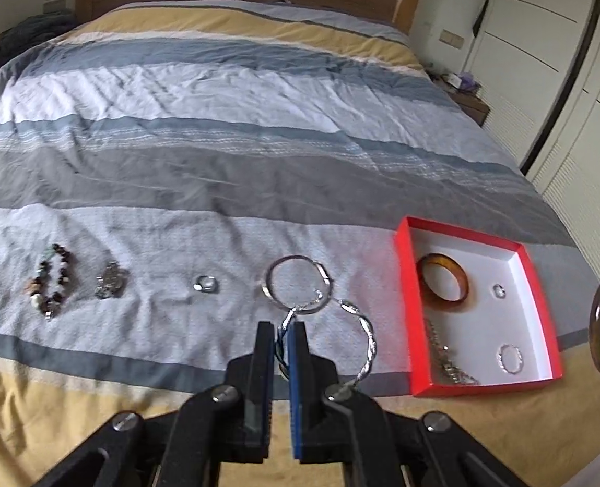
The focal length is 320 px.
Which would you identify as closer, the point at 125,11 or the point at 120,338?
the point at 120,338

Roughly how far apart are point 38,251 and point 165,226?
0.157 meters

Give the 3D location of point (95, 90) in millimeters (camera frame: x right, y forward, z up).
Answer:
(-451, 552, 346)

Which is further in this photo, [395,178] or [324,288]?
[395,178]

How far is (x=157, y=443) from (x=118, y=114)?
0.609m

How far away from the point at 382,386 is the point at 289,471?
114mm

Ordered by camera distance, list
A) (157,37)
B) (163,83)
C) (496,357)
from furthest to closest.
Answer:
(157,37)
(163,83)
(496,357)

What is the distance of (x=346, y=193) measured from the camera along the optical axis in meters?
0.444

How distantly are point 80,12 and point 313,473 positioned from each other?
6.815 ft

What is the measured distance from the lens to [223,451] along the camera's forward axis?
6.0cm

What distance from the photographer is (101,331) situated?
0.240m

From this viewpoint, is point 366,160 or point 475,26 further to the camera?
point 475,26

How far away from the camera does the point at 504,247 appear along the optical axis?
0.391 m

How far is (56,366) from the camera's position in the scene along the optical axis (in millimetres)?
205

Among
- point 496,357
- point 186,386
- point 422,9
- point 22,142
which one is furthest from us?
point 422,9

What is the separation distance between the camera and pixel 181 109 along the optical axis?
542 mm

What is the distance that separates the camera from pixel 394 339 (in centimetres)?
30.0

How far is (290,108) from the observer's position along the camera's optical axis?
0.620 m

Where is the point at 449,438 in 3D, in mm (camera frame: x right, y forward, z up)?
(34, 56, -43)

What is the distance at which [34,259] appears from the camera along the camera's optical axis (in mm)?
263

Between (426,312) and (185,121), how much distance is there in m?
0.483

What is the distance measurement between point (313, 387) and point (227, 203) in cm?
32.2

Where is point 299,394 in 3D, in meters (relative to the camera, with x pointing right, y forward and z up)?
(0.000, 0.077, -0.039)
